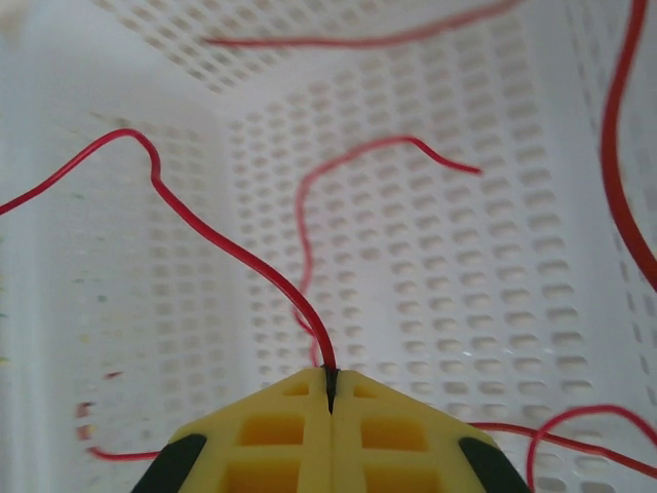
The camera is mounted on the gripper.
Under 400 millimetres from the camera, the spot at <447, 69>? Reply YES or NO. YES
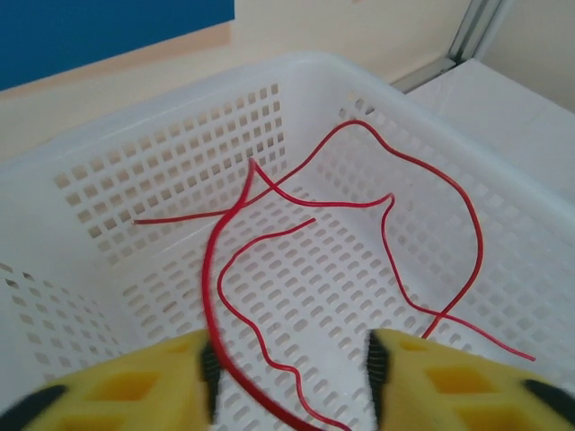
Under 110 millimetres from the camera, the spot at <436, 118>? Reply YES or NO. NO
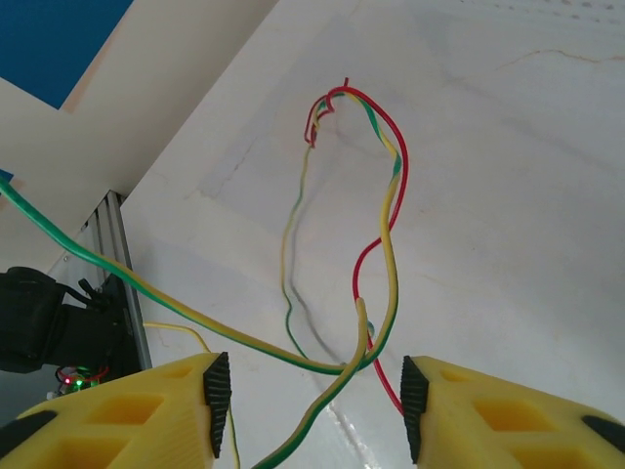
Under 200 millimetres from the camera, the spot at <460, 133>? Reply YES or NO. NO
